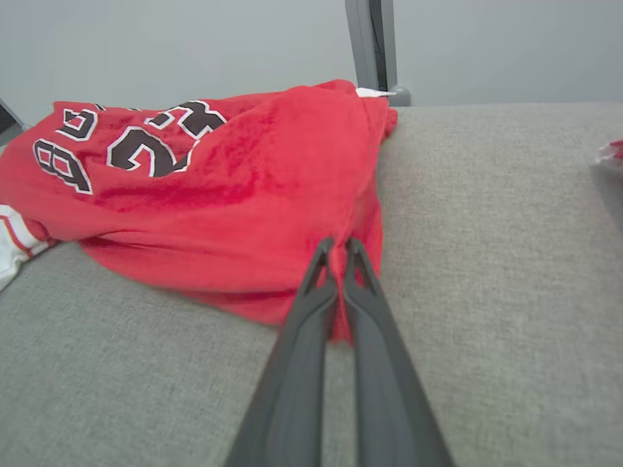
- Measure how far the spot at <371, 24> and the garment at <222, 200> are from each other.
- 449 mm
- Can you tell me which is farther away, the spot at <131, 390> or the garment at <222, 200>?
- the garment at <222, 200>
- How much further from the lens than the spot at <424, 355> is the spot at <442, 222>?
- 42 mm
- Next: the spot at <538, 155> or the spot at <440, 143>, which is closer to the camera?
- the spot at <538, 155>
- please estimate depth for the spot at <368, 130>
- 198 mm
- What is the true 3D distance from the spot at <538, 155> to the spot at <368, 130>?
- 112 mm
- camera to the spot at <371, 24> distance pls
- 487 mm
